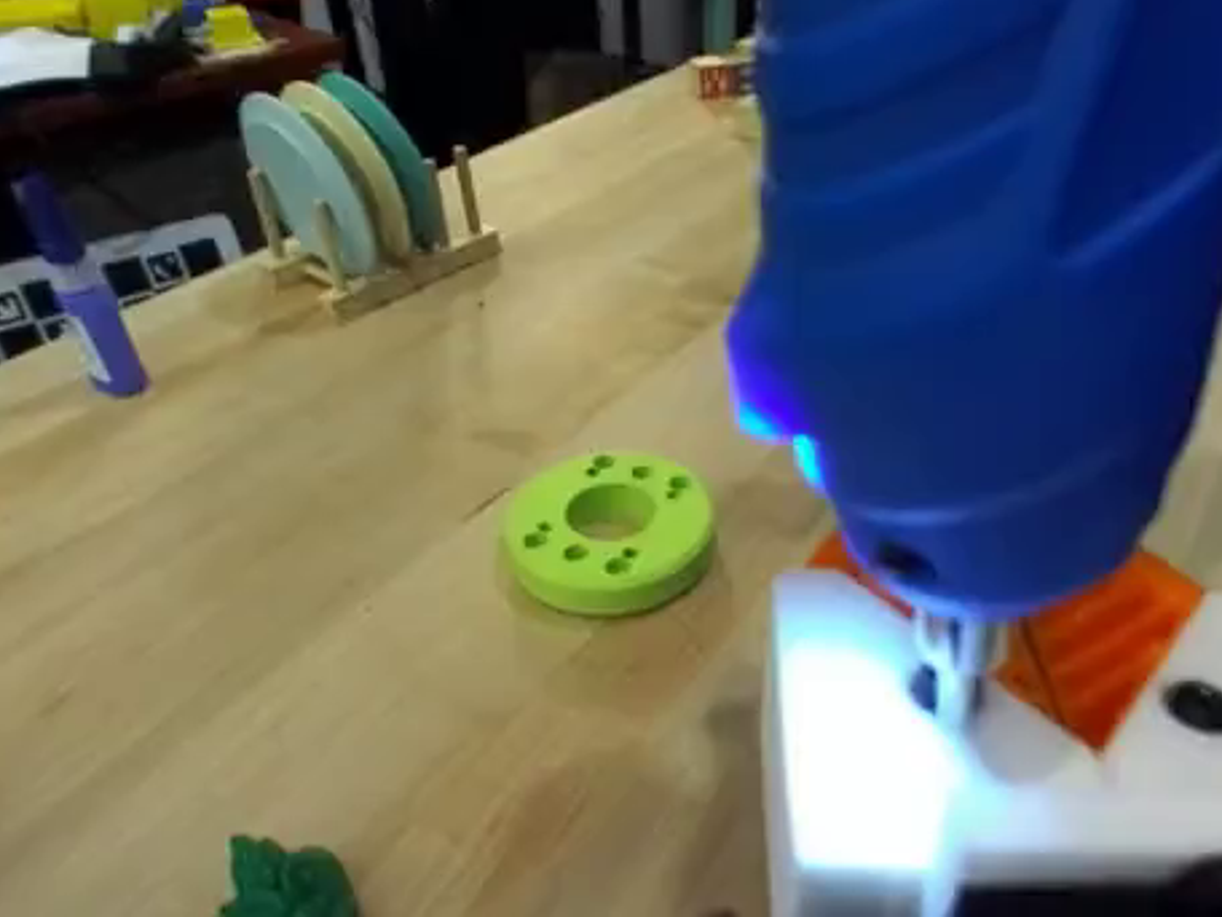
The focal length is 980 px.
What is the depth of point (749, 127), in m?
0.868
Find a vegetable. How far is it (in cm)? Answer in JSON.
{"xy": [288, 875], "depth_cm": 27.6}
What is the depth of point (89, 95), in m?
1.269
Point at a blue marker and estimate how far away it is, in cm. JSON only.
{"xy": [95, 315], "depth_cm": 49.8}
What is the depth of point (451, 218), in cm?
70.6
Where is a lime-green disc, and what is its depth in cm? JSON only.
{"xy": [609, 534], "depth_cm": 42.8}
